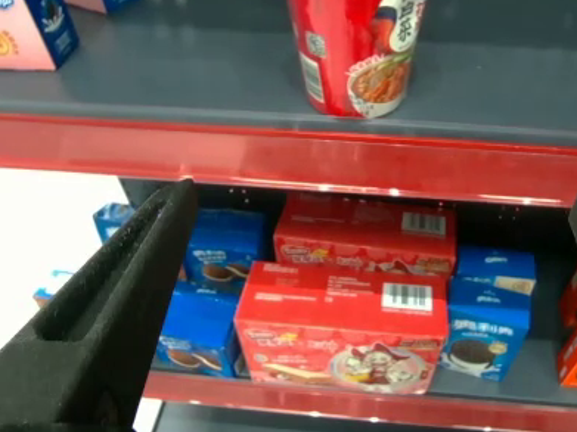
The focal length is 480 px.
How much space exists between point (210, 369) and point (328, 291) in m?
0.205

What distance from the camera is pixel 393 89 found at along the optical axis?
319 millimetres

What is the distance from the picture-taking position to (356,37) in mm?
283

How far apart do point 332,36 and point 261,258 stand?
0.430 meters

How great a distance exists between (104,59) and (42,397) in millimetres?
389

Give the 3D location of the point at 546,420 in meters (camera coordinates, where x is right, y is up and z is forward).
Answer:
(0.339, -0.270, 0.603)

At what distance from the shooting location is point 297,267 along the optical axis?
0.587 meters

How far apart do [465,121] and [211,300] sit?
420mm

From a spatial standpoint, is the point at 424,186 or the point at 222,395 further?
the point at 222,395

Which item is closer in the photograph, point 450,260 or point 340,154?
point 340,154

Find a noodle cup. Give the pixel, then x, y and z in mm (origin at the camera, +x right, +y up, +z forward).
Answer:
[357, 31], at (40, 106, 281)

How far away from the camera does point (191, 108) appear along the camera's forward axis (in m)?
0.354

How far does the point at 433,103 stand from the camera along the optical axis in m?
0.340

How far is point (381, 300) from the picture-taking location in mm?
548

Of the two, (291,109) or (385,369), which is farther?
(385,369)

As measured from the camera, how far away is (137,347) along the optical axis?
0.320 feet

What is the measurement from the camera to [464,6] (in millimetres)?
450

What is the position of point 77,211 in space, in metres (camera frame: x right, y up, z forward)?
(-0.309, 0.006, 0.764)
